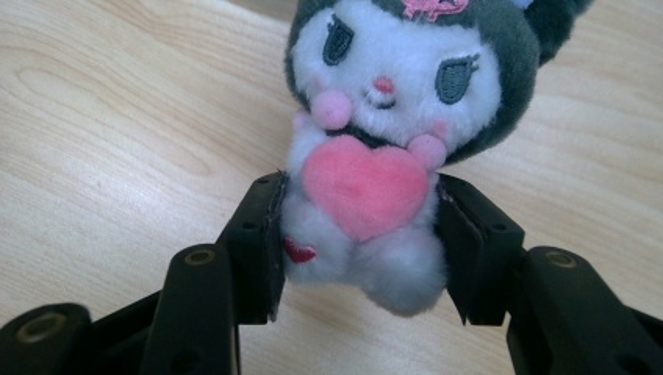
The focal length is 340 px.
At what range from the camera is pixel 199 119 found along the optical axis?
0.167 metres

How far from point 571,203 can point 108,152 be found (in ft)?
0.777

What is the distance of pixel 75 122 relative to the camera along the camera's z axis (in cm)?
16.4

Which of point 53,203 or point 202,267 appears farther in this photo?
point 53,203

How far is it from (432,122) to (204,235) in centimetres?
13.2

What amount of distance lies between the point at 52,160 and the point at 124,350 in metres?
0.149

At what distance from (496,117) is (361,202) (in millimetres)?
35

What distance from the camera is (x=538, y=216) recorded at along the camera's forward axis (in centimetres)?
17.7

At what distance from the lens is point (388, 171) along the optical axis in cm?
7.3

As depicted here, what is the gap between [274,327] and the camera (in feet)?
0.561

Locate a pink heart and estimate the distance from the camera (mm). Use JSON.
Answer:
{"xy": [368, 188], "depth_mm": 72}

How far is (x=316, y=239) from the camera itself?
0.248ft

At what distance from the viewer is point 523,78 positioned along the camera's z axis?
0.239ft

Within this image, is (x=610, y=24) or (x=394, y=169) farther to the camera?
(x=610, y=24)

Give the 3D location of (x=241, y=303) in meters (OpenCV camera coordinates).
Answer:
(-0.020, 0.026, 0.075)

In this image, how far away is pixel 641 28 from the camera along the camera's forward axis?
17.7 centimetres

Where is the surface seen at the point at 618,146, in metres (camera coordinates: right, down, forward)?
(0.151, -0.022, 0.178)

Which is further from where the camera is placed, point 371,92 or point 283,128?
point 283,128
